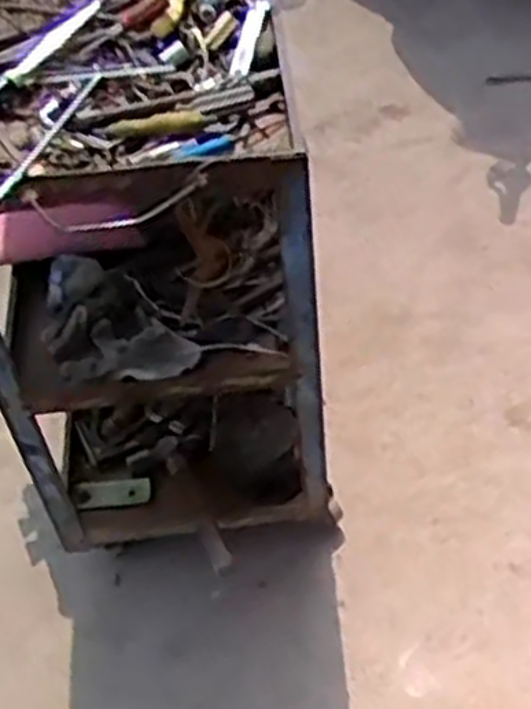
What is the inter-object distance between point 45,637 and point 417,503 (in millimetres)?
581

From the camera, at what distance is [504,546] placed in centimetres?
143.6

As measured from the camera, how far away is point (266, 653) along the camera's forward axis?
1312mm

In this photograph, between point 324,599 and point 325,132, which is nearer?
point 324,599

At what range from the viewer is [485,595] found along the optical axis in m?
1.372

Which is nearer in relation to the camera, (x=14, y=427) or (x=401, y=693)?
(x=14, y=427)

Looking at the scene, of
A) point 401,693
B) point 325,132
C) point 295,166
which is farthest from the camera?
point 325,132

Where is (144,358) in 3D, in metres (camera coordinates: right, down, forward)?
(-0.143, 0.007, 1.177)

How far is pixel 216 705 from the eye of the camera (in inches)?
49.82

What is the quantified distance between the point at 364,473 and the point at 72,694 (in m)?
0.536

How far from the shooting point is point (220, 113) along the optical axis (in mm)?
1047

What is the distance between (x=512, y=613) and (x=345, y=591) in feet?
0.801

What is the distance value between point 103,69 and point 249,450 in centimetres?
53.9

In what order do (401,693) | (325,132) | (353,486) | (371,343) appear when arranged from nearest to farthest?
(401,693), (353,486), (371,343), (325,132)

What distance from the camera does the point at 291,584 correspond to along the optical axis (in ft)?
4.519

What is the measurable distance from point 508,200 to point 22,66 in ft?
3.579

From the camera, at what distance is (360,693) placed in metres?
1.296

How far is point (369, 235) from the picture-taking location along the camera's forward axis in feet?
5.888

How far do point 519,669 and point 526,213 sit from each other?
0.935 meters

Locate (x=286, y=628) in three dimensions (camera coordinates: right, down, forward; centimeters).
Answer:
(2.8, 38.7, 133.9)

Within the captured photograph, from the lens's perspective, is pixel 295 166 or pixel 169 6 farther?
pixel 169 6

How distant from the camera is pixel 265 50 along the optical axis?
113.6 cm

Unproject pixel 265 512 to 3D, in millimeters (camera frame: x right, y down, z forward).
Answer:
(0, 224, 1363)
